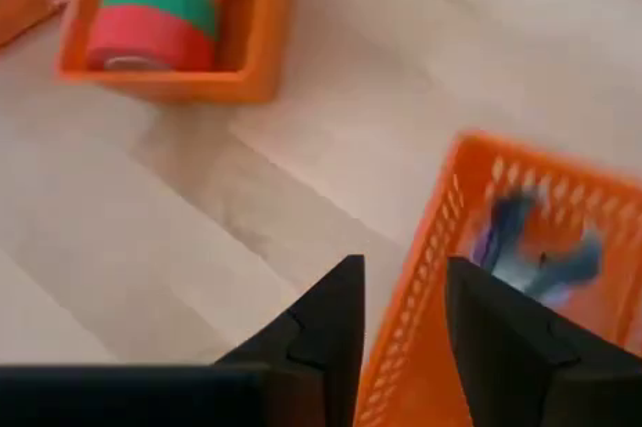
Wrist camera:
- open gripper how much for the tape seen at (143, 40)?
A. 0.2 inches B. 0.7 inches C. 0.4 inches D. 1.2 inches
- D.
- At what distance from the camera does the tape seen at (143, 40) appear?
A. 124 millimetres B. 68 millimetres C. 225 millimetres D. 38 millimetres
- C.
